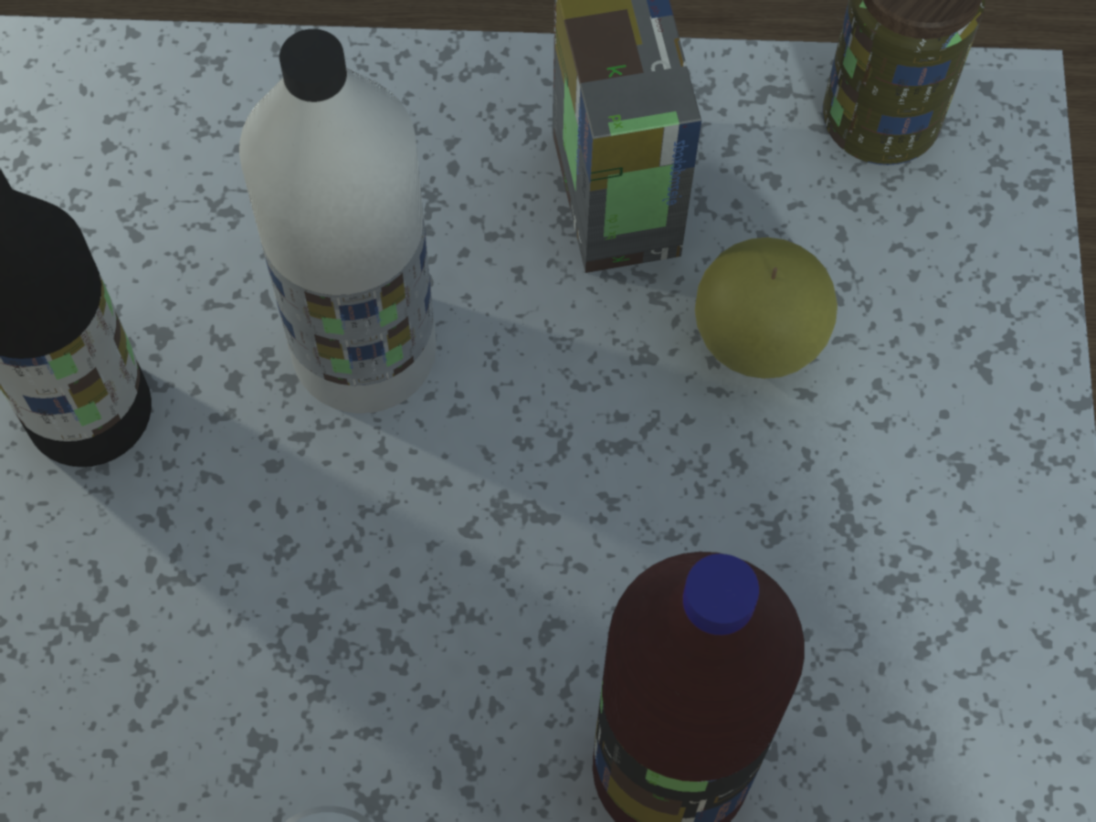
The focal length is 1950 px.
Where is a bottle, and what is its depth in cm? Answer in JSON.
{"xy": [342, 227], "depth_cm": 96.1}
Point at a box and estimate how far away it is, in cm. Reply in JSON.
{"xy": [624, 129], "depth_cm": 106.3}
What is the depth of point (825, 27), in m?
2.394
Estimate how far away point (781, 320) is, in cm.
111.5
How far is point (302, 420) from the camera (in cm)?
116.5
